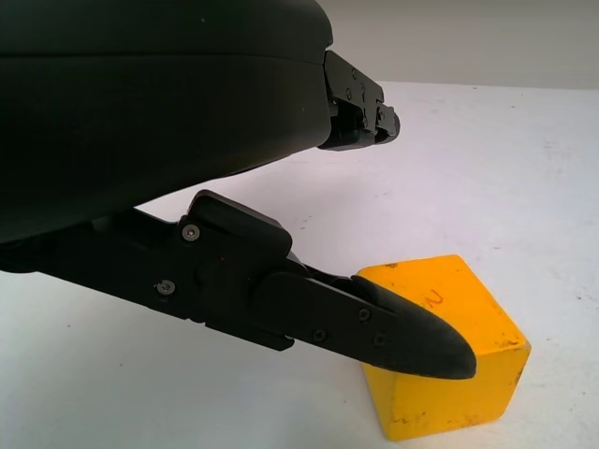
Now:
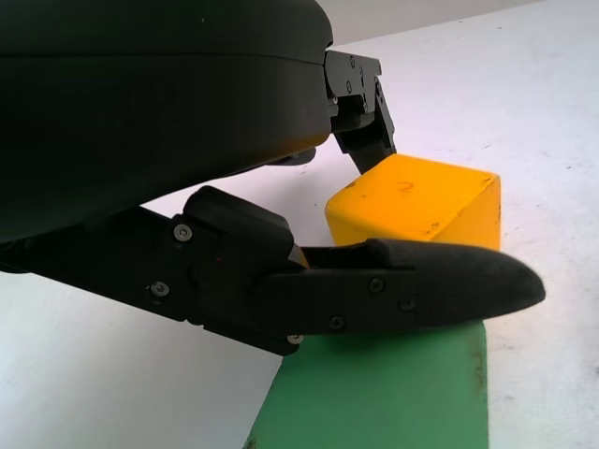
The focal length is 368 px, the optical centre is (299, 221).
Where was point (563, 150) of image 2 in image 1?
[574, 274]
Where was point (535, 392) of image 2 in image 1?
out of view
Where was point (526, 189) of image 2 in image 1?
[535, 314]
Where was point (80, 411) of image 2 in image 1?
out of view
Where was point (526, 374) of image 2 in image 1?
out of view
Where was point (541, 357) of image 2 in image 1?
out of view
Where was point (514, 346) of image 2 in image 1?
out of view
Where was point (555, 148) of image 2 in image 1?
[565, 269]
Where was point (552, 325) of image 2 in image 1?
out of view
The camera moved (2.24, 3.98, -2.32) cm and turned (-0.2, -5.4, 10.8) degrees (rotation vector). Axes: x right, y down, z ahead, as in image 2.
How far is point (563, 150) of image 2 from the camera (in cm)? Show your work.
Match in image 1: (574, 274)
Lens distortion: small
Corrected for the turn = (574, 274) rotated by (0.2, 5.4, -10.8) degrees = (638, 217)
Shift in x = 638 − 563 = 75 px
Pixels from centre = 638 − 299 = 339 px
Depth = (focal length × move right − pixels from centre × move ahead) ÷ shift = (368 × 2.24 − 339 × (-2.32)) ÷ 75 = (824.32 − (-786.48)) ÷ 75 = 1610.8 ÷ 75 = 21.5 cm
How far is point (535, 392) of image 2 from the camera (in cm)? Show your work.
Match in image 1: out of view, so can't triangulate
Estimated depth ≈ 12.6 cm
